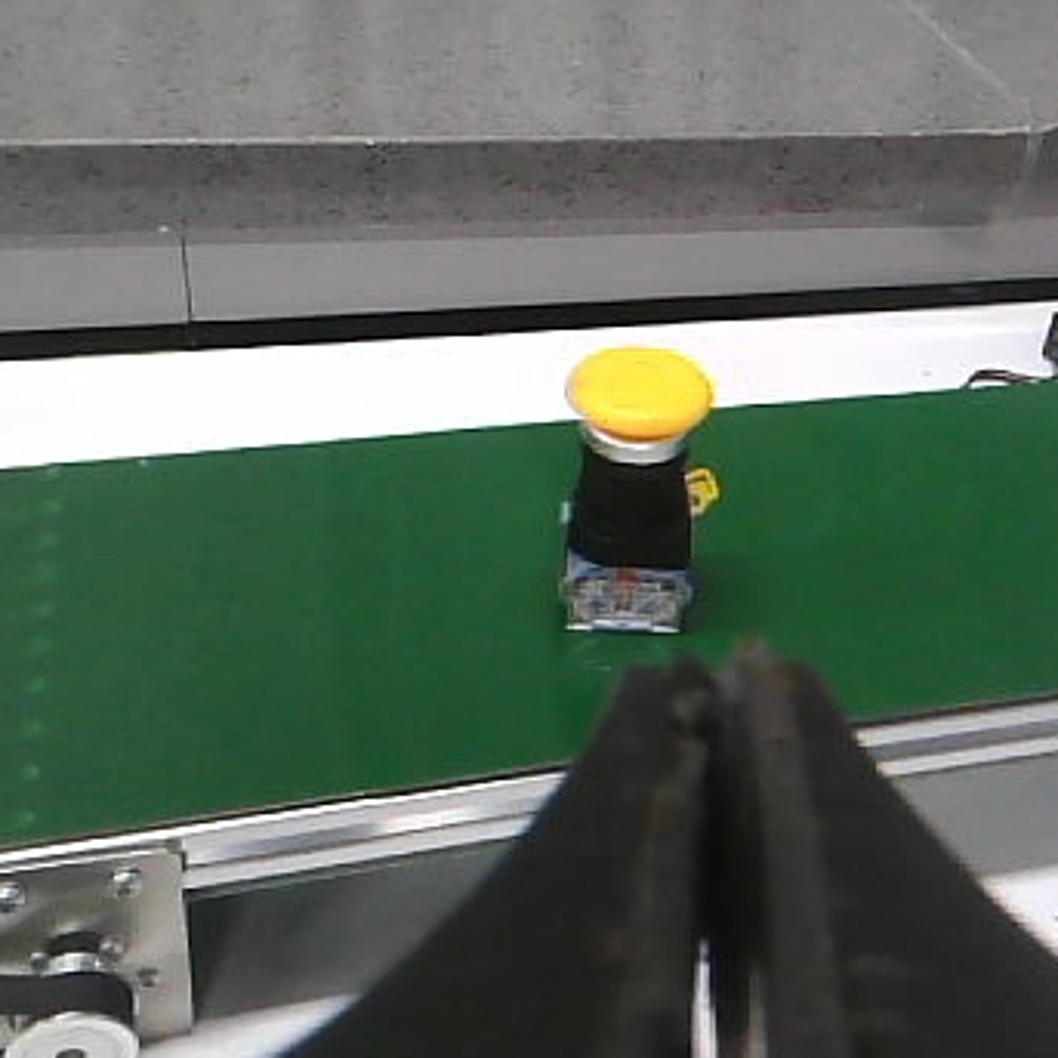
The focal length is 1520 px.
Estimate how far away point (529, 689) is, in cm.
40.0
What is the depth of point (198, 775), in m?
0.36
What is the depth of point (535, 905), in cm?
7.6
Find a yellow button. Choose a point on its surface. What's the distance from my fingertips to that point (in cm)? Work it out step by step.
Where the fingertips would meet: pixel (706, 853), depth ≈ 11.6 cm
Yellow button: pixel (643, 393), depth ≈ 40.3 cm
Forward = object depth − fingertip depth = 40.3 − 11.6 = 28.7 cm
Right of the fingertips ≈ -1.8 cm
Down from the fingertips ≈ -4.1 cm
Distance = √(forward² + right² + down²) = √(28.7² + (-1.8)² + (-4.1)²) = 29.0 cm
